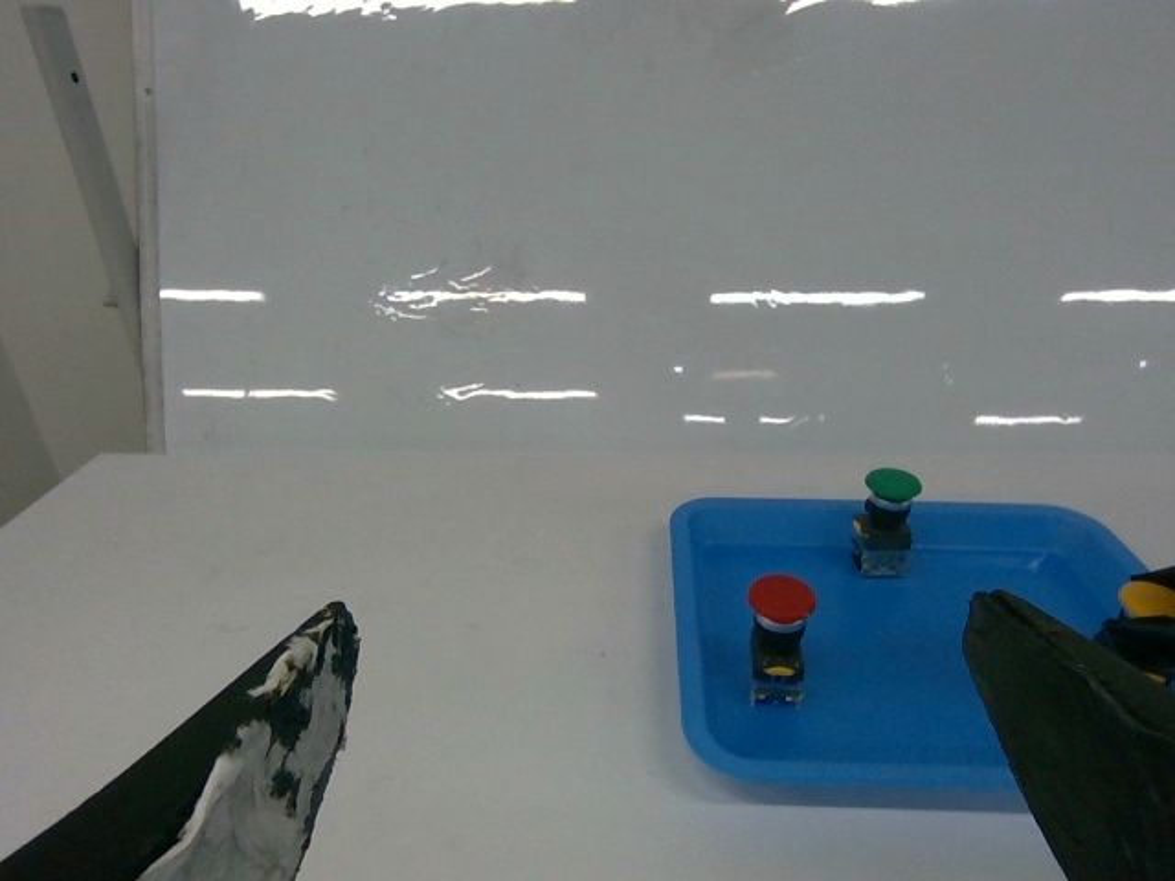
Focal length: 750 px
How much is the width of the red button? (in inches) roughly 1.4 inches
